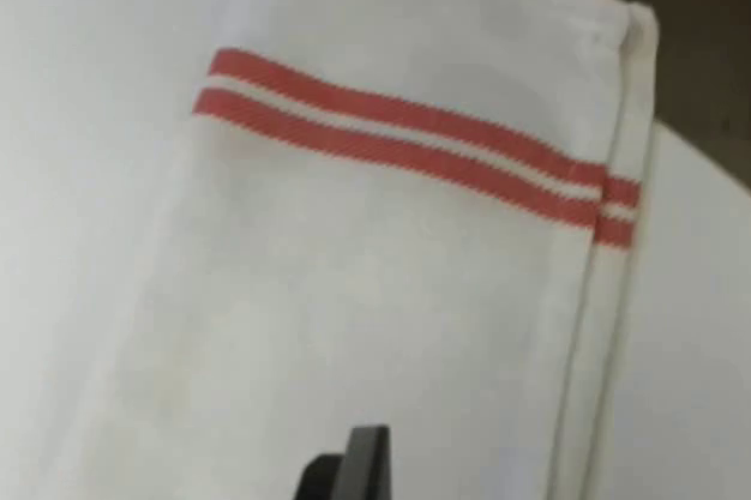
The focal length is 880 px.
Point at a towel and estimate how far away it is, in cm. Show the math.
Position in the image: (383, 284)
Opposite edges: (115, 339), (591, 450)
Apparent size = sqrt((591 - 115)**2 + (450 - 339)**2) = 489 px
Physical size ~ 14.2 cm
Distance from the camera = focal length * physical size / apparent size = 880 * 14.2 / 489 = 25.6 cm
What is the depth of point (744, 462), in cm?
26.3
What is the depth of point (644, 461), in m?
0.260
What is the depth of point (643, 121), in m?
0.288
